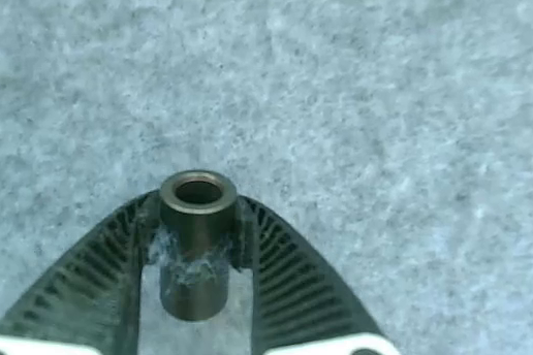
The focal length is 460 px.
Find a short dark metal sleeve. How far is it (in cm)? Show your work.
Location: (189, 267)
Endpoints: (198, 170), (198, 320)
Apparent size = 320 - 170 = 150 px
Physical size ≈ 3.9 cm
Depth = focal length * physical size / apparent size = 460 * 3.9 / 150 = 12.0 cm
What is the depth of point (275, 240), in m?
0.11
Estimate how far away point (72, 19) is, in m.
0.15
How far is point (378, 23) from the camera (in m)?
0.14
